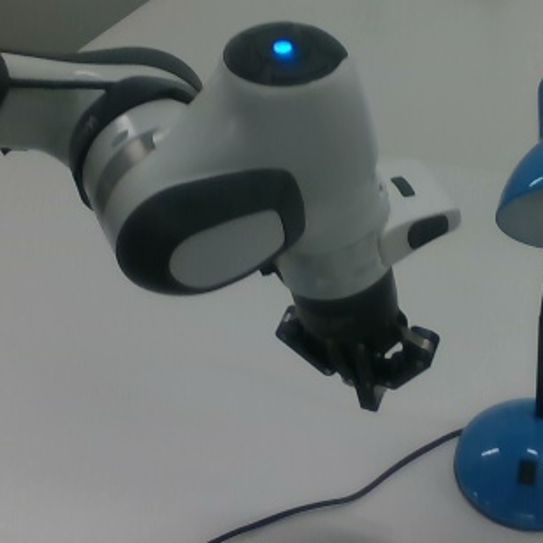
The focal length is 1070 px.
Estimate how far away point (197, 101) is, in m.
0.614
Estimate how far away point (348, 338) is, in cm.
74.7
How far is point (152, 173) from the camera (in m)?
0.603
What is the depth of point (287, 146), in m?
0.608
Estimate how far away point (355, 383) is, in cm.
83.7
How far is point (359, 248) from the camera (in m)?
0.681
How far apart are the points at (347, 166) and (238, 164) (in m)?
0.068
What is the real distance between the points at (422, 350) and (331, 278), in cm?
12.5
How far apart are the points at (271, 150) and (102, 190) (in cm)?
10.4
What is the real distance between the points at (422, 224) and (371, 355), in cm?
13.2
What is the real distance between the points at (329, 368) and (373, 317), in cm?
10.7
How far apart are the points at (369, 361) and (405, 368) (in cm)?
2.7
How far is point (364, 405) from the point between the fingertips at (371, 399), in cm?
1.3
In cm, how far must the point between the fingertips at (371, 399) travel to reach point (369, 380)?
5.1
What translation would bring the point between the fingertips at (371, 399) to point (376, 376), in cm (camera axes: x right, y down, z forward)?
0.3, -2.6, -4.5
